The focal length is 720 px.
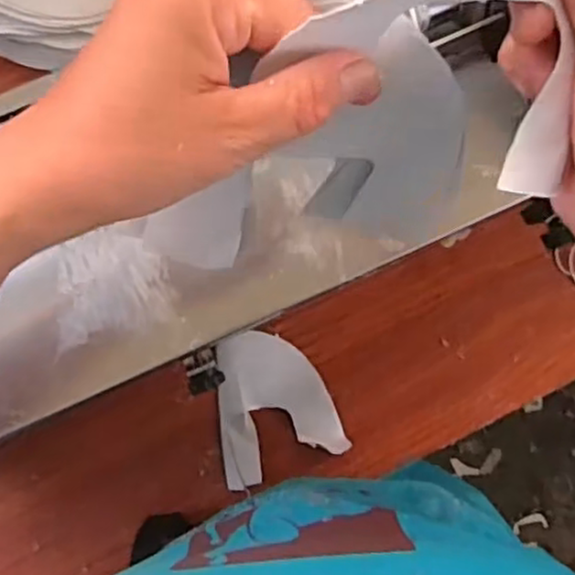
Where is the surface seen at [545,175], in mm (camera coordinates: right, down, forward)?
(90, -39, 251)

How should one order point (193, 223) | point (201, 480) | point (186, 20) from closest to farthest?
1. point (186, 20)
2. point (193, 223)
3. point (201, 480)

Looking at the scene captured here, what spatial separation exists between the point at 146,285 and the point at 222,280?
0.147 ft

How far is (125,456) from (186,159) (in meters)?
0.41

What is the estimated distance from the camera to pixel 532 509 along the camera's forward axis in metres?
1.27

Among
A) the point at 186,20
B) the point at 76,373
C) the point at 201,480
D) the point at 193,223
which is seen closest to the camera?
the point at 186,20

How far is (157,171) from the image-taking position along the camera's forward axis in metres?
0.22

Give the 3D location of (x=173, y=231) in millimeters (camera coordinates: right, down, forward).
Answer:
(-50, -24, 312)

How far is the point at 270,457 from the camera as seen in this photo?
595 mm

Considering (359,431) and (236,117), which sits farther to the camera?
(359,431)

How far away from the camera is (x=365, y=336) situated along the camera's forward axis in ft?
2.02

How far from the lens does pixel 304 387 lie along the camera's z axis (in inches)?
23.55

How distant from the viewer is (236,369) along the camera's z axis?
0.60 m

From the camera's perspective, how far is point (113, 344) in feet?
1.38

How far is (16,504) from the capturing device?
1.876 ft

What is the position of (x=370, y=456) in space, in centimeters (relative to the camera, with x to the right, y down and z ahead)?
(6.8, 13.9, 59.7)

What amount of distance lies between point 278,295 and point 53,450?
0.845 feet

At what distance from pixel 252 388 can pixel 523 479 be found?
845 millimetres

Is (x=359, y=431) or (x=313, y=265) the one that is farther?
(x=359, y=431)

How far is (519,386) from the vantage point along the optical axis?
62.1 cm

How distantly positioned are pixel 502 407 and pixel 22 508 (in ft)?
1.31

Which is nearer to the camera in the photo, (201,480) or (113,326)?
(113,326)

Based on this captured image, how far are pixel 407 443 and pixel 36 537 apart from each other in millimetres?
308
